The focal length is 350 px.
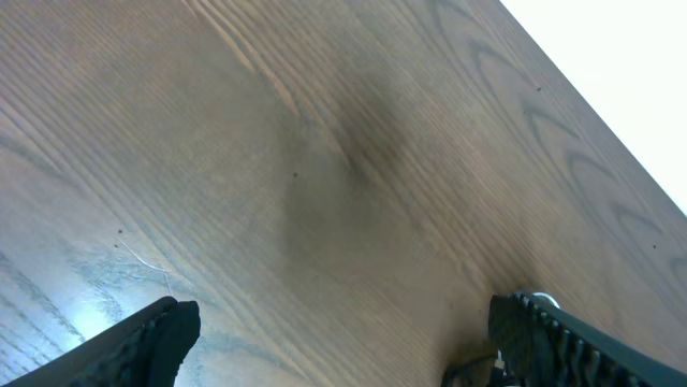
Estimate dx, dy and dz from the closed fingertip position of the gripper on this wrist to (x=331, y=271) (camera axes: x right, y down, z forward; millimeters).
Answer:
(-14, 41, 244)

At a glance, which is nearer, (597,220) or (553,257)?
(553,257)

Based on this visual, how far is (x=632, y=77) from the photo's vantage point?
1.540 ft

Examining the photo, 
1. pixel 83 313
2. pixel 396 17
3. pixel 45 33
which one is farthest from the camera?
pixel 396 17

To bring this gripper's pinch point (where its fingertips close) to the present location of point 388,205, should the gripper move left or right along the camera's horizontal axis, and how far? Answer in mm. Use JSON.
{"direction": "right", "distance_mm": 45}

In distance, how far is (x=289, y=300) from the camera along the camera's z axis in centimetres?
32.1

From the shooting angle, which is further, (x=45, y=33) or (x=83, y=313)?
(x=45, y=33)

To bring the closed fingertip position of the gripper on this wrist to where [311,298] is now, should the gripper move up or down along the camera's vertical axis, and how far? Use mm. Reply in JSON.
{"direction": "down", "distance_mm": 64}

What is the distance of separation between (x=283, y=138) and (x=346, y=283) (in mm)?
156

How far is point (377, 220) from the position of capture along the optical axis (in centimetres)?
36.6

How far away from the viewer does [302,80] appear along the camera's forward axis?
0.365 m

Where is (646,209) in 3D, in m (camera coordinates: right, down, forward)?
(0.457, 0.023, 0.525)

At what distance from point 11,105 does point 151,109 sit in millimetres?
99

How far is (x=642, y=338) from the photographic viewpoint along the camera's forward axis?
47.1cm

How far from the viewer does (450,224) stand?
1.300 ft

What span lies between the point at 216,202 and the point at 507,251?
333mm

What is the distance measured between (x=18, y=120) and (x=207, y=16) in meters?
0.183

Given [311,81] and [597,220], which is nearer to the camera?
[311,81]

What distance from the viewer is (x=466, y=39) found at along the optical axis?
45.7cm

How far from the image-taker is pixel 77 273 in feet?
0.885

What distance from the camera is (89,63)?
29.9 cm

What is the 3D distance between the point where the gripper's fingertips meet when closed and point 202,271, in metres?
0.242

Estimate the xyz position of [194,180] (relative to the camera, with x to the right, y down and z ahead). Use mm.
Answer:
(-136, -12, 311)

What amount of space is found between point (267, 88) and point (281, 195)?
0.109 m

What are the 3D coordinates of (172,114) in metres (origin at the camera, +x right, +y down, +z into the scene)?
(-0.158, -0.072, 0.315)

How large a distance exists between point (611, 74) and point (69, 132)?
642 mm

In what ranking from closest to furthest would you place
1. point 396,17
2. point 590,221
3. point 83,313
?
point 83,313, point 396,17, point 590,221
